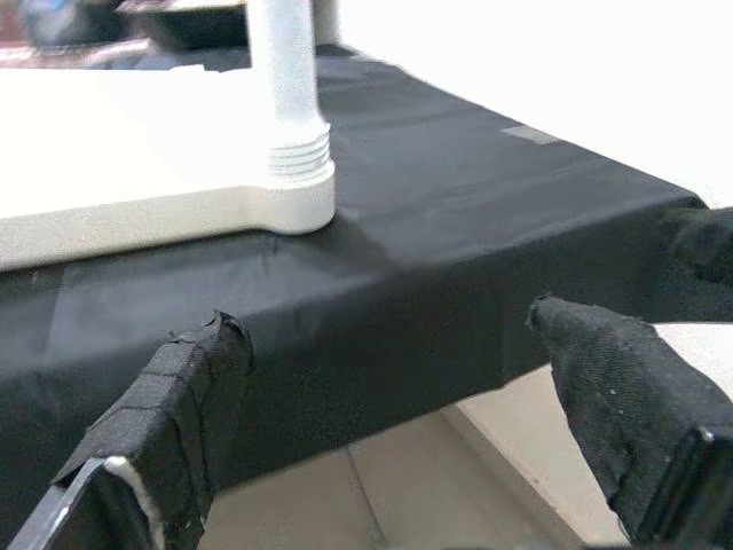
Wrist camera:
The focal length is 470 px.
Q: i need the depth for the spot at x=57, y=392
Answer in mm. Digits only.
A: 218
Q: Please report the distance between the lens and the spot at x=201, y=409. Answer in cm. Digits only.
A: 7.7
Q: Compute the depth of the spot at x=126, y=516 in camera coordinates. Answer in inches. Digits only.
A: 2.4
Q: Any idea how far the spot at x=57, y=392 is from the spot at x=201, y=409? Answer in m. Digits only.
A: 0.187
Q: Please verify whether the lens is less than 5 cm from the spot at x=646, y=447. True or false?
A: false
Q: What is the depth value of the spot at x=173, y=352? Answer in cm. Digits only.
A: 8.0
